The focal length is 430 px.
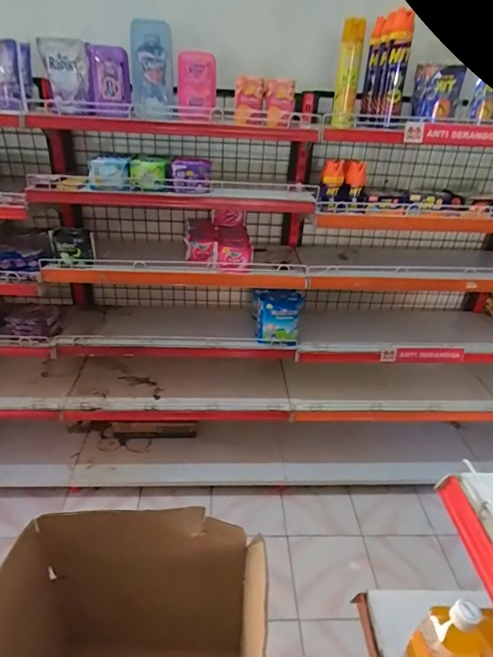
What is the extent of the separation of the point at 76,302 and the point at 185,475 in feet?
2.867

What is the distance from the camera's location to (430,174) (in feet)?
5.299

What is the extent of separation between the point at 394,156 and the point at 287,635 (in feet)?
5.501

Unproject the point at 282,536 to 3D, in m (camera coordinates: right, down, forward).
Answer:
(0.140, 0.811, 1.658)

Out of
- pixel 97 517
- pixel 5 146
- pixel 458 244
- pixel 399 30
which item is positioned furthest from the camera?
pixel 458 244

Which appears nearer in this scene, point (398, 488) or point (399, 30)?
point (399, 30)

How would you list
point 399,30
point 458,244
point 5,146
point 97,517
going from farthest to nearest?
point 458,244, point 5,146, point 399,30, point 97,517

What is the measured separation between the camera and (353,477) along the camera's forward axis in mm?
1858

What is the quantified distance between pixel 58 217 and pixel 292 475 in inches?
54.79

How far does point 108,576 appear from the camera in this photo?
0.828 meters

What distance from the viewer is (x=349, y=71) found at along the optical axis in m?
1.224

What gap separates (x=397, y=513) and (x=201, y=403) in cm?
98.1

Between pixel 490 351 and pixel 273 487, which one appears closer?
pixel 490 351

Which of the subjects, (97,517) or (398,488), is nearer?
(97,517)

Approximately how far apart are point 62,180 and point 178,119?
382 millimetres

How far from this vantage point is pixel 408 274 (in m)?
1.439

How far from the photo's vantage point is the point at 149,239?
172.8 cm

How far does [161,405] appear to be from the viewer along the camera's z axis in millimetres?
1649

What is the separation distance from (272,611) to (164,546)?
828 millimetres

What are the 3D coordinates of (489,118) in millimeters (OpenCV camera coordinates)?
(774, -671, 1355)

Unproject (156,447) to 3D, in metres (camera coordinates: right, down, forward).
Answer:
(-0.401, 0.532, 1.906)

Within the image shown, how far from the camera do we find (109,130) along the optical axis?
4.691 ft

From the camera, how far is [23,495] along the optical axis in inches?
66.55
